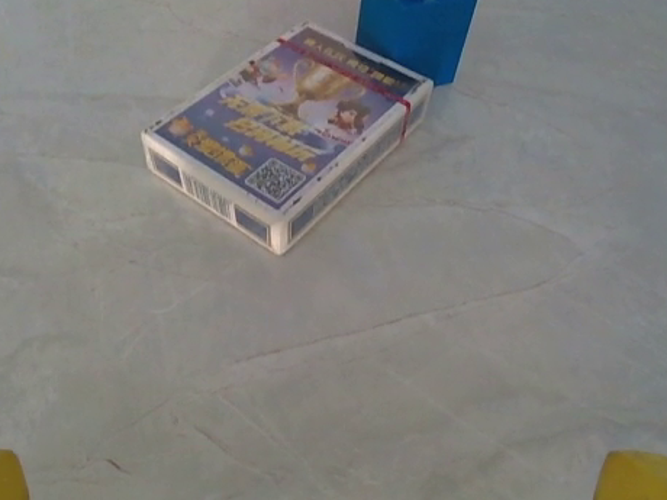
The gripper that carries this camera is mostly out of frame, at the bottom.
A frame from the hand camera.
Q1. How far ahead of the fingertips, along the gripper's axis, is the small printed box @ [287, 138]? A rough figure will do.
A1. 12 cm.

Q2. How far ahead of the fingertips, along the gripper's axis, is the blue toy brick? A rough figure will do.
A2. 16 cm.

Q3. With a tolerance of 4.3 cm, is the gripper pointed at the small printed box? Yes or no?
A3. Yes.

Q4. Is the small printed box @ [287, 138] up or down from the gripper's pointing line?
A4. Up.

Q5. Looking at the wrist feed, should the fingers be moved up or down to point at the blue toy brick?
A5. Up.

